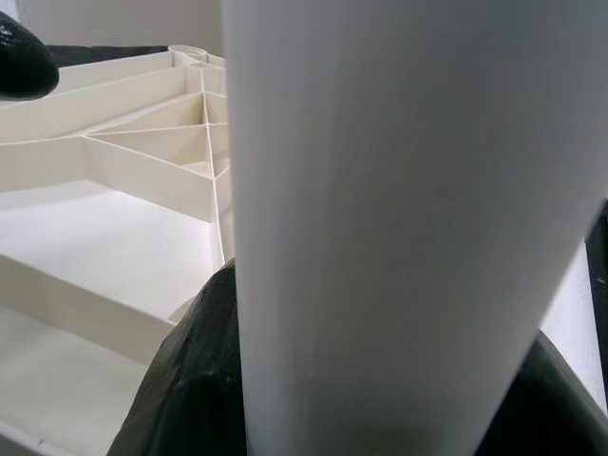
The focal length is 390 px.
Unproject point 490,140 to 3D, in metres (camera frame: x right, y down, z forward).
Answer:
(0.021, -0.009, 0.043)

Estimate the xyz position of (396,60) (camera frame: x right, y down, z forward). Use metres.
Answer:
(0.010, -0.017, 0.040)

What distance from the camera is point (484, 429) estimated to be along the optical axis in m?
0.059

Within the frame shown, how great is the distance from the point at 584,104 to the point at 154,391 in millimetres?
66

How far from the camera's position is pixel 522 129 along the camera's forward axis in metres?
0.042

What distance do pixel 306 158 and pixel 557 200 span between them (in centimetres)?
3.5

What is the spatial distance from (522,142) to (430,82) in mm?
13

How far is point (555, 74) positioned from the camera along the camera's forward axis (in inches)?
1.57

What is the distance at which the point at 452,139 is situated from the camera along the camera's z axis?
42 millimetres

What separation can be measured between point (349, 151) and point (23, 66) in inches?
3.86

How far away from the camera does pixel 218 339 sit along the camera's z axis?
6.0cm

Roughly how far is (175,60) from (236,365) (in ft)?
1.442

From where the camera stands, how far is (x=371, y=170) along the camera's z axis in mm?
44

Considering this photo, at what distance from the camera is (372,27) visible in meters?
0.039

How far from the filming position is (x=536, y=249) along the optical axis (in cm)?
5.6

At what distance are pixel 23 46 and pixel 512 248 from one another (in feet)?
0.388

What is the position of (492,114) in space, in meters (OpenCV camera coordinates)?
(0.021, -0.012, 0.041)

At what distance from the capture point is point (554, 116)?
0.042 m
